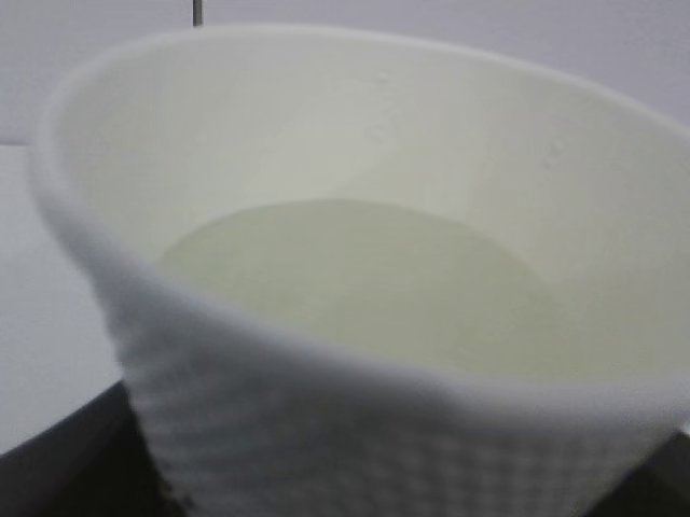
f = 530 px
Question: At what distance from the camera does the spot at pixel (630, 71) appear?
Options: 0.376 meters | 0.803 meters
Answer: 0.376 meters

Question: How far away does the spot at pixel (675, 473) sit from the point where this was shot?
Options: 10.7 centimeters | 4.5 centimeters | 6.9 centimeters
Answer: 6.9 centimeters

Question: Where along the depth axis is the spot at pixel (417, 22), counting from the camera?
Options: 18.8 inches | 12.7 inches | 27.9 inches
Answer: 12.7 inches

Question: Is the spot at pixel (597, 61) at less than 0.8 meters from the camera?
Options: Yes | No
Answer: Yes

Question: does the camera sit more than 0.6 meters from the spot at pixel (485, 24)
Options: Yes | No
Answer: No

